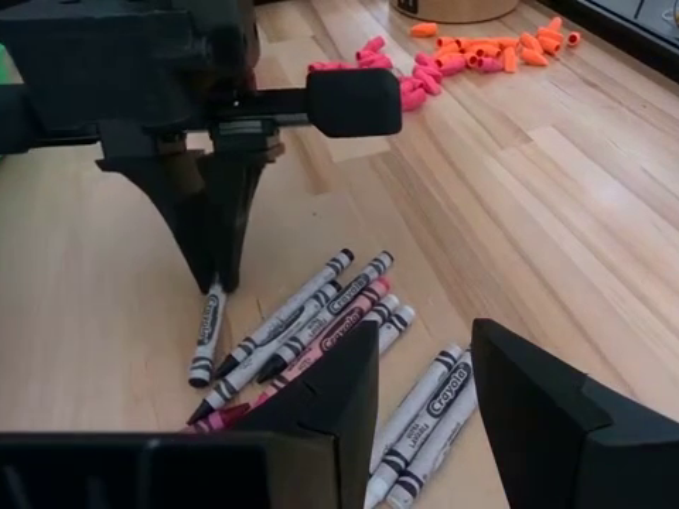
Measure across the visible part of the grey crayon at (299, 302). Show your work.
True span ≈ 9.0 cm
Endpoints: (218, 377), (353, 253)
Span in the image = √((353 - 218)² + (377 - 253)²) = 183 px
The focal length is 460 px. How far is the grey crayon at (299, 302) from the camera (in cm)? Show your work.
Distance from the camera = focal length × true span / span in the image = 460 × 9.0 / 183 = 22.6 cm
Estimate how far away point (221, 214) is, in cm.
21.5
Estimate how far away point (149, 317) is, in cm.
22.8
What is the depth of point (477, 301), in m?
0.232
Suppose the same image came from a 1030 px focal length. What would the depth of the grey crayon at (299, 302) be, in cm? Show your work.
Distance from the camera = focal length × true span / span in the image = 1030 × 9.0 / 183 = 50.7 cm
